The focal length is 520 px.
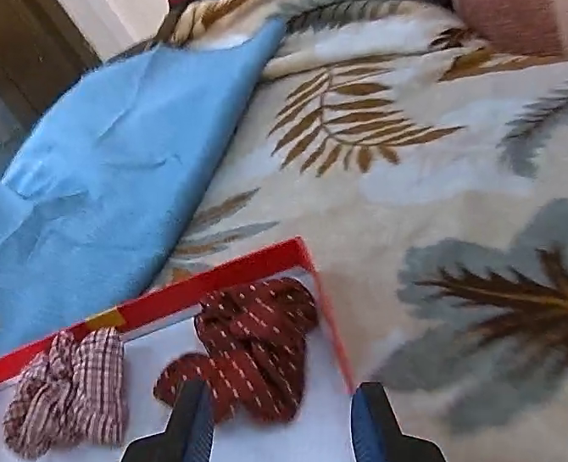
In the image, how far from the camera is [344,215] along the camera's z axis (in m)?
0.341

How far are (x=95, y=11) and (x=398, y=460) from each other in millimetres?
1214

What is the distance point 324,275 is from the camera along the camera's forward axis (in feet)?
1.029

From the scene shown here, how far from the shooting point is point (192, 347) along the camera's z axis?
298 mm

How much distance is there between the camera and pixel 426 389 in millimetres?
234

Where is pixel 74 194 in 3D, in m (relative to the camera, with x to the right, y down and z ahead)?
(-0.215, -0.039, 0.505)

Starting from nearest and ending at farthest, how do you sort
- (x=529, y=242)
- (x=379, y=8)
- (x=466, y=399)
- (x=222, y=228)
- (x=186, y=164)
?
(x=466, y=399), (x=529, y=242), (x=222, y=228), (x=186, y=164), (x=379, y=8)

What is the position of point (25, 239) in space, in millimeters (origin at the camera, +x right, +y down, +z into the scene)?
(-250, 6, 462)

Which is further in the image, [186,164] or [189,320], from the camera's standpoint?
[186,164]

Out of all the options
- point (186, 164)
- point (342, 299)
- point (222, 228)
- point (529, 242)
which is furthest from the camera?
point (186, 164)

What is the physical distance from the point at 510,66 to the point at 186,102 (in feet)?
1.001

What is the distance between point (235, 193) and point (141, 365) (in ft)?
0.528

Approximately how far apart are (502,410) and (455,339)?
0.047 m

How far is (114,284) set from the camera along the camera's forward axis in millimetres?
374

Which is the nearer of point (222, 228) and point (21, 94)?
point (222, 228)

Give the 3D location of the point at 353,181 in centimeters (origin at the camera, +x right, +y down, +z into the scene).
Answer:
(4.8, -3.4, 35.9)

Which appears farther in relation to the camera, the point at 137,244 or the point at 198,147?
the point at 198,147

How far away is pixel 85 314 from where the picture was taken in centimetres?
36.1

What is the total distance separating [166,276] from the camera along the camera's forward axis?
37.3 centimetres

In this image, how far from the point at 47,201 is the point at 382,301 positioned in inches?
14.89

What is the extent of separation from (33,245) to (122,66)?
0.265 metres

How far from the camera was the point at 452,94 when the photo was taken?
0.388m

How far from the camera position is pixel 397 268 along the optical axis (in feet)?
0.964
